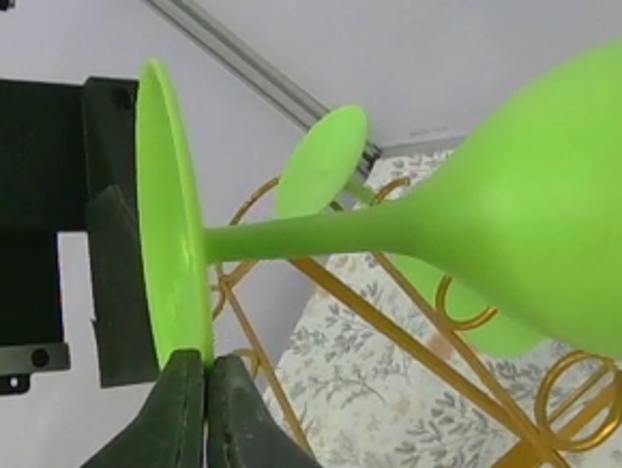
[request] Is distance camera to the point at (211, 16) smaller than 77 cm? True or false?
[reply] False
[request] Depth of the point at (389, 104) minus depth of the point at (595, 391)? Roughly is fine.
[reply] Approx. 33 cm
[request] Checking: how far is the point at (472, 48) from my camera right now? Roughly is fine.
[reply] Approx. 85 cm
[request] From the camera, how far is the point at (419, 5)? Roughly is fine.
[reply] Approx. 82 cm
[request] Length of the straight line joining the point at (472, 48) and the point at (419, 5)? Roughly is fine.
[reply] Approx. 7 cm
[request] What's the depth to the point at (224, 342)? Roughly is fine.
[reply] Approx. 104 cm
